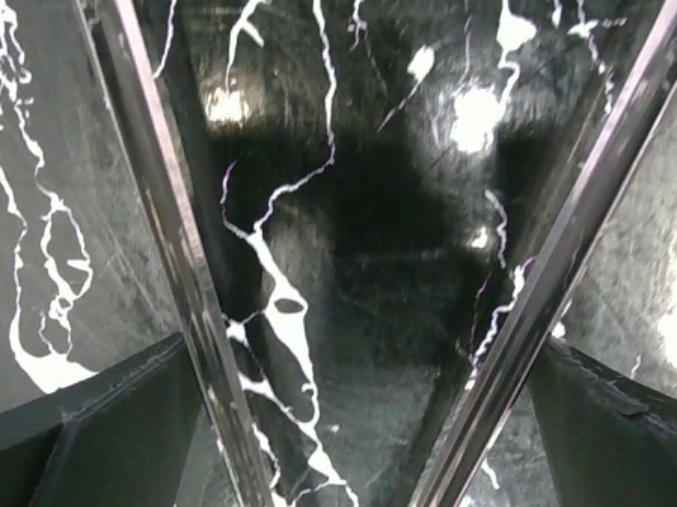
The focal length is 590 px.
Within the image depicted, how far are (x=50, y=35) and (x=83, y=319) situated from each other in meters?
0.068

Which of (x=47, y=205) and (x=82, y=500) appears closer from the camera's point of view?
(x=82, y=500)

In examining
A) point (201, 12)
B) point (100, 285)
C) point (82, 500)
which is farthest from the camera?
point (100, 285)

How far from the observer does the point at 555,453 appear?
0.408 feet

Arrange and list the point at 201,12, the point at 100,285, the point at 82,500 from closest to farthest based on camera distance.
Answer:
the point at 82,500 → the point at 201,12 → the point at 100,285

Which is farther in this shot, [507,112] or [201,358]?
[201,358]

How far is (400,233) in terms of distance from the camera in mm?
142

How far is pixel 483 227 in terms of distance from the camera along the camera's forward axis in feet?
0.459

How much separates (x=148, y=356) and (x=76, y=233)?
0.137 ft

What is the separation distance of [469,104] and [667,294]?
0.228 feet

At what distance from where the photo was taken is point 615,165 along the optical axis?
0.133m

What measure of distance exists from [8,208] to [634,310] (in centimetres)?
15.6

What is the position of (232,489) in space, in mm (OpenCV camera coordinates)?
(-30, 68, 167)

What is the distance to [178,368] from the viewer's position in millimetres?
131

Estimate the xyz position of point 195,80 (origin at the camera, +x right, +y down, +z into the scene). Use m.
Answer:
(-0.032, -0.038, 0.134)

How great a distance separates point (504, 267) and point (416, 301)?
23 millimetres

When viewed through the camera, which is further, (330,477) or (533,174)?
(330,477)

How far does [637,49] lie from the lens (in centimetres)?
12.6

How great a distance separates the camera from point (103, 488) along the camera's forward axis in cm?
9.6

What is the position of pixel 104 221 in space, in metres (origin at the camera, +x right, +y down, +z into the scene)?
(-0.056, -0.008, 0.145)

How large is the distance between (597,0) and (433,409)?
10.5 centimetres

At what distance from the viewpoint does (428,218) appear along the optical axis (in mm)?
140

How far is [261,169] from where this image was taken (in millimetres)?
139
